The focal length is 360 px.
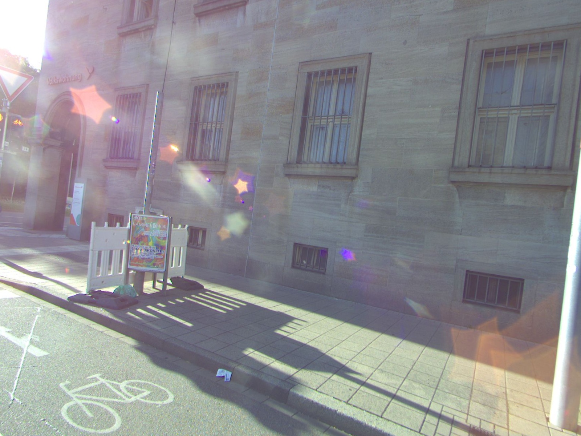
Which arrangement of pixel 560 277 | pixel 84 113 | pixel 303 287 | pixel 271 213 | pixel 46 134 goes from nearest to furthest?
pixel 560 277 < pixel 303 287 < pixel 271 213 < pixel 84 113 < pixel 46 134

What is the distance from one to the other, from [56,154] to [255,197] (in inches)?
397

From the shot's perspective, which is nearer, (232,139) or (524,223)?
(524,223)

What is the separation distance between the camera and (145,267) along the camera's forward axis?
5673 millimetres

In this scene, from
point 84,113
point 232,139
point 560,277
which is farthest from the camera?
point 84,113

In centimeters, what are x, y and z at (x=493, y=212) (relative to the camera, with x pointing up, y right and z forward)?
(8, 333, 602)

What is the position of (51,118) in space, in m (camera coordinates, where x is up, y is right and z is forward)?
(3.62, -9.00, 13.28)

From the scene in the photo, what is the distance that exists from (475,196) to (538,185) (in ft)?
2.88

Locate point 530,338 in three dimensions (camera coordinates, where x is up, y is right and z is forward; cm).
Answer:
(-179, 369, 560)

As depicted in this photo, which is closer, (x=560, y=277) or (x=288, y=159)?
(x=560, y=277)

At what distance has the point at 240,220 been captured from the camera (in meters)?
8.50

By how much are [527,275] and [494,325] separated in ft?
3.00

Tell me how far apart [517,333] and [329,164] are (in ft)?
14.2

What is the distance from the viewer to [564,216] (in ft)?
18.3

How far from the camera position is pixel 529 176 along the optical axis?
5.72 metres

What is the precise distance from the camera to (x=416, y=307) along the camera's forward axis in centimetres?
644

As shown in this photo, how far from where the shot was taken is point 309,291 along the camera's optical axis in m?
7.45

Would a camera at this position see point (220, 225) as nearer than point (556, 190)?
No

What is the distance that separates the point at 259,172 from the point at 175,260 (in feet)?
9.22

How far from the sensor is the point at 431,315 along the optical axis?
20.7 feet

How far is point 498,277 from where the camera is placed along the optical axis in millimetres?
6028

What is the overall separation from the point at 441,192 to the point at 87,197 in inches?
403

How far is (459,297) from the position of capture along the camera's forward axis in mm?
6160
